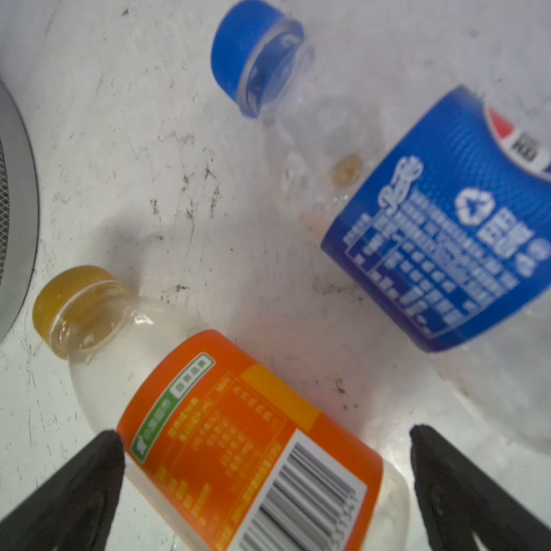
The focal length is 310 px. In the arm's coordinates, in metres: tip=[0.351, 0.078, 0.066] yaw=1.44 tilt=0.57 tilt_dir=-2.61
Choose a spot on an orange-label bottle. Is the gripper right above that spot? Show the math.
Orange-label bottle: pixel (269, 479)
Going straight down, the gripper lands at: (259, 443)
Gap right in the image ≈ 0.006 m
Gap up in the image ≈ -0.002 m
Image right, in the arm's axes = (cos(yaw), sin(yaw)) = (cos(1.44), sin(1.44)) = (0.130, 0.991)
Image up, in the arm's axes = (-sin(yaw), cos(yaw)) = (-0.991, 0.130)
Move = gap right × image right + gap up × image up = 0.006 × (0.130, 0.991) + (-0.002) × (-0.991, 0.130) = (0.003, 0.006) m
Target = tip + move = (0.351, 0.078) + (0.003, 0.006) = (0.354, 0.084) m
Distance to move = √(0.003² + 0.006²) = 0.007 m
Lined up (within 0.02 m)? 0.007 < 0.02, so yes
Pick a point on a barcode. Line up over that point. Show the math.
Barcode: pixel (302, 515)
Going straight down, the gripper lands at: (259, 443)
Gap right in the image ≈ 0.016 m
Gap up in the image ≈ -0.008 m
Image right, in the arm's axes = (cos(yaw), sin(yaw)) = (cos(1.44), sin(1.44)) = (0.130, 0.991)
Image up, in the arm's axes = (-sin(yaw), cos(yaw)) = (-0.991, 0.130)
Move = gap right × image right + gap up × image up = 0.016 × (0.130, 0.991) + (-0.008) × (-0.991, 0.130) = (0.010, 0.015) m
Target = tip + move = (0.351, 0.078) + (0.010, 0.015) = (0.361, 0.093) m
Distance to move = √(0.010² + 0.015²) = 0.018 m
Already lined up (within 0.02 m)? 0.018 < 0.02, so yes
